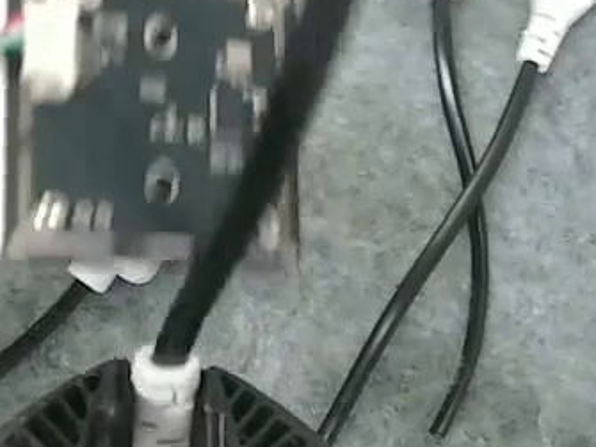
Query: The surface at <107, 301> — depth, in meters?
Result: I'd estimate 0.229 meters.
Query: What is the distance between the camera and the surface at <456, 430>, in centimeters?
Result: Looks like 23.8 centimeters.
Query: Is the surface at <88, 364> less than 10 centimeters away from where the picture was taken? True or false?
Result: false
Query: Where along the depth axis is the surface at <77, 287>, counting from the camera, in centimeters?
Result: 22.5 centimeters.
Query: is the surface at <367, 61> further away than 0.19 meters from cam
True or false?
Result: true
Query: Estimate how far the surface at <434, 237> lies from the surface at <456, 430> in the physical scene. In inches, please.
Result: That's roughly 2.2 inches.
